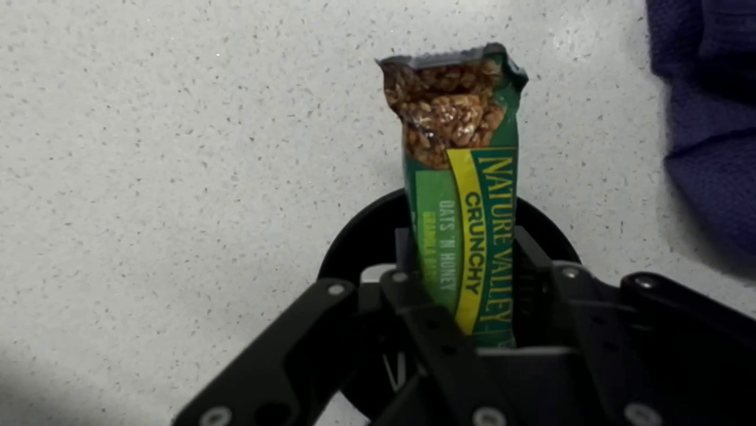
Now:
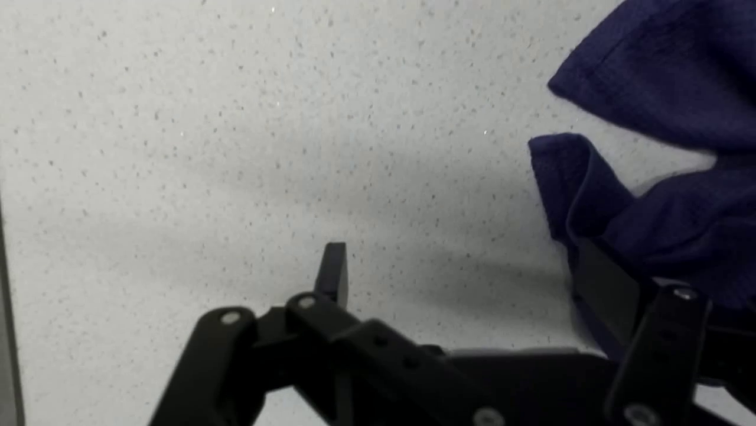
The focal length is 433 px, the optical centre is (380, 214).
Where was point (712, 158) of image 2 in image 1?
out of view
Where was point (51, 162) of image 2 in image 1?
out of view
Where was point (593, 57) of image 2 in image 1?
out of view
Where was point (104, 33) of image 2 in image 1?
out of view
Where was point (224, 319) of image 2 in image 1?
on the gripper
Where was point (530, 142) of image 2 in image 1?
out of view
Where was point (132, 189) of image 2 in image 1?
out of view
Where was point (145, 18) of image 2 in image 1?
out of view
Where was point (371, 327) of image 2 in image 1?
on the gripper
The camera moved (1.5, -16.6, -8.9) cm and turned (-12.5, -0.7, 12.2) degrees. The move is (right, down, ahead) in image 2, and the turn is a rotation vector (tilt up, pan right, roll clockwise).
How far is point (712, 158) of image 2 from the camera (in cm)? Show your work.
Same point in image 1: out of view, so can't triangulate
Estimated depth ~ 26.1 cm
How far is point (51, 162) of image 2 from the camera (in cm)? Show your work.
Same point in image 1: out of view, so can't triangulate
Estimated depth ~ 28.6 cm
